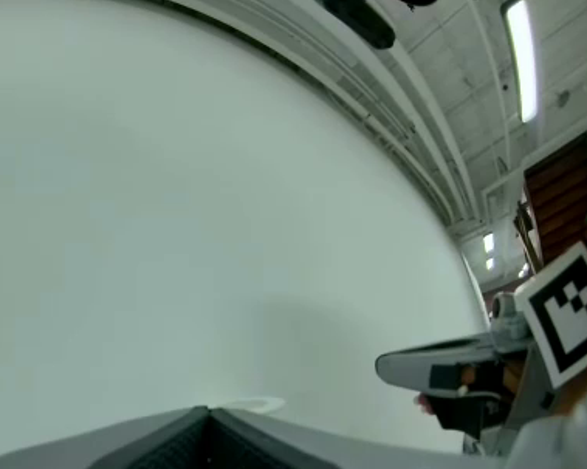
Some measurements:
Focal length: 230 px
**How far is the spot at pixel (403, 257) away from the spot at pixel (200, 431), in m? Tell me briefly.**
I'd say 0.788 m.

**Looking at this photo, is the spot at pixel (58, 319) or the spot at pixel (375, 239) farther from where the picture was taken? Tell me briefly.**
The spot at pixel (375, 239) is further away.

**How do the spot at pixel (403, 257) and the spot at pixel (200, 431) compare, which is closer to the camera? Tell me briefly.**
The spot at pixel (200, 431) is closest.

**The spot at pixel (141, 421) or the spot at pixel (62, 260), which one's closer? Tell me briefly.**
The spot at pixel (141, 421), it seems.

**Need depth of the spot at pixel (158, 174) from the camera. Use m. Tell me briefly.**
It's about 0.242 m away.

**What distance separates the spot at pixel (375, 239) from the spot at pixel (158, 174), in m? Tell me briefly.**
0.536 m or so.

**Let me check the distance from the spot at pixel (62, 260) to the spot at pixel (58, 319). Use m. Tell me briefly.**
approx 0.050 m

